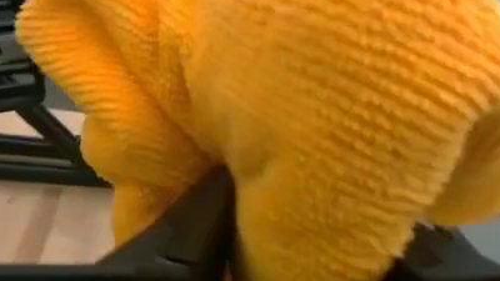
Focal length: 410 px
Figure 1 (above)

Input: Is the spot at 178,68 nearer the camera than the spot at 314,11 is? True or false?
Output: false
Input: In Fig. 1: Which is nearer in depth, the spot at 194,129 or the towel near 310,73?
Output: the towel near 310,73
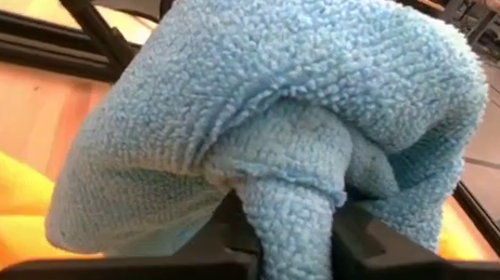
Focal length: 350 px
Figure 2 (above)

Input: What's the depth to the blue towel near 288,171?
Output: 7.2 cm
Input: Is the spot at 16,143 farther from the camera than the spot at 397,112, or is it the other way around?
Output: the spot at 16,143
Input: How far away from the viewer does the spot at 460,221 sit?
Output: 50.6 cm
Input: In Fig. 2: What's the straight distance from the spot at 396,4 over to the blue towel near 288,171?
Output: 4.3 cm
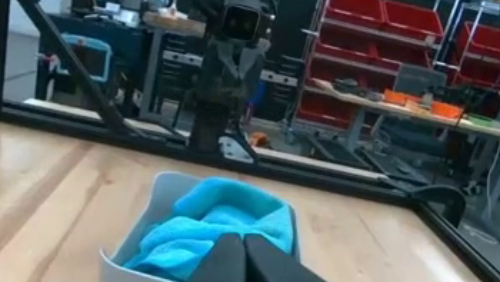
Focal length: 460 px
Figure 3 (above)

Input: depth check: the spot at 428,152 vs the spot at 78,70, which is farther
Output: the spot at 428,152
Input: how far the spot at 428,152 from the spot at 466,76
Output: 77.0 cm
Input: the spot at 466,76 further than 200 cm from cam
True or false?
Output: true
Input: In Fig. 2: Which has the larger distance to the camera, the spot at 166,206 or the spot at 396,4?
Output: the spot at 166,206
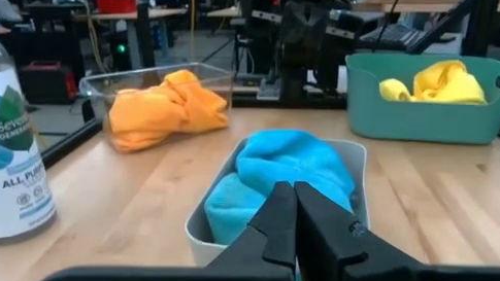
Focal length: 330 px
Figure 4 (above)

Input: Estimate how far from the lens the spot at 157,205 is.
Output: 40.7 cm
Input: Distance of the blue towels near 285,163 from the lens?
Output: 33.1 cm
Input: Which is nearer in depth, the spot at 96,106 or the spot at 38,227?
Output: the spot at 38,227
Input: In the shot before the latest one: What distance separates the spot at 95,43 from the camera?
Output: 248.1 cm
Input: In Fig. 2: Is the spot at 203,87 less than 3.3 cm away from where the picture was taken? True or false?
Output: false
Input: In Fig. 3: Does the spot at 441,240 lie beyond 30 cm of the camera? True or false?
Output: true
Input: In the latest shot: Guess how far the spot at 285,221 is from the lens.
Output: 7.6 cm
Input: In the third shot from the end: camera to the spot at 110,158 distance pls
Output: 8.7 cm
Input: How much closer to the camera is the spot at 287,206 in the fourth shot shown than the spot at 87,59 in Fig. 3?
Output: 240.1 cm
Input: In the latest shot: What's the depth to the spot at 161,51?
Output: 532.6 cm
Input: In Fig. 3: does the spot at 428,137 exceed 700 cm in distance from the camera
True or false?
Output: false
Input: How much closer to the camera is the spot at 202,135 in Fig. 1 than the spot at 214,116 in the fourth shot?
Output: 52.0 cm
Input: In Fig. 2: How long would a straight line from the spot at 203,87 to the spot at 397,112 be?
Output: 4.1 cm
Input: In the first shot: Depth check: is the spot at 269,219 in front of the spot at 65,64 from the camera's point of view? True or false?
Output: true
